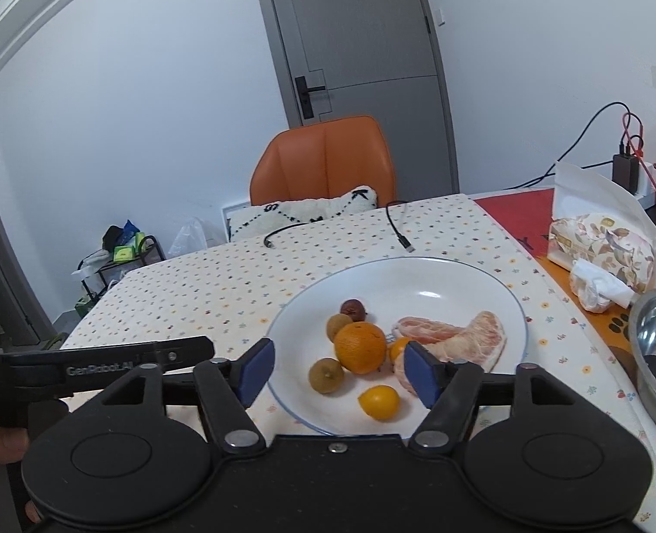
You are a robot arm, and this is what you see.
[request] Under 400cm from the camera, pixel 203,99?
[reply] Yes
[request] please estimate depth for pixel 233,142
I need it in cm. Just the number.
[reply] 165.1
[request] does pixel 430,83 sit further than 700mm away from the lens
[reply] Yes
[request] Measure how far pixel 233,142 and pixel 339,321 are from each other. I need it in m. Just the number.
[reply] 1.646
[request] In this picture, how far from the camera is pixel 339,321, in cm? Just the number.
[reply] 27.6
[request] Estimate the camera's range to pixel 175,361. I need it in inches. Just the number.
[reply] 6.6
